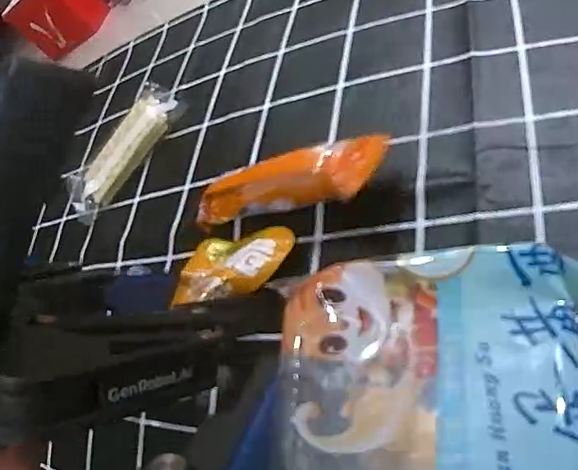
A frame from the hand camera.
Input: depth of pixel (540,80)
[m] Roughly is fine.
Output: 0.21 meters
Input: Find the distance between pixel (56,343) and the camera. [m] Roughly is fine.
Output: 0.13 meters
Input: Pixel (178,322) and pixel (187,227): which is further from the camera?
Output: Pixel (187,227)
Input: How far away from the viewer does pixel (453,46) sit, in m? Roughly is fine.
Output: 0.25 meters
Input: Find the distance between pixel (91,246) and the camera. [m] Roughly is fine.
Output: 0.36 meters
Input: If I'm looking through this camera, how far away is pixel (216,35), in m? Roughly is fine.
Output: 0.39 meters
